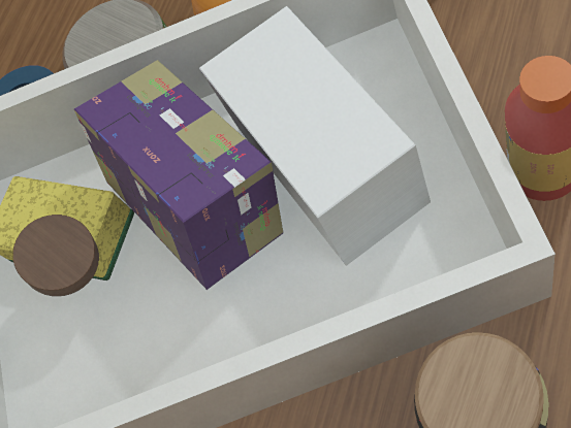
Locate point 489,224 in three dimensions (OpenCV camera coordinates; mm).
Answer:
(135, 7, 517)

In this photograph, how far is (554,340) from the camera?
1.568 ft

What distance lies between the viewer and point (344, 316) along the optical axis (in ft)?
1.45

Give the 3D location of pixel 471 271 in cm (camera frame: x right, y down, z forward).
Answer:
(10.3, 3.2, 43.3)

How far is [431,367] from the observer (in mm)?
380

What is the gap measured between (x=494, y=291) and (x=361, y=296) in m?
0.10

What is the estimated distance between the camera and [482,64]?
1.874 ft

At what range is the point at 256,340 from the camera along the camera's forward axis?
529 millimetres

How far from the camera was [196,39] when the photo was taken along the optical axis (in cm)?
56.6

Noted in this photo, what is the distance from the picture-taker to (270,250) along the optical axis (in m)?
0.55

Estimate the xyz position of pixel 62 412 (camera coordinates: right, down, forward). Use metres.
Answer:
(-0.149, 0.133, 0.547)

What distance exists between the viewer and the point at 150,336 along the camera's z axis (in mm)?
552

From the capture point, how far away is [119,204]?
1.887 feet

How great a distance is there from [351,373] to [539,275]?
5.32 inches
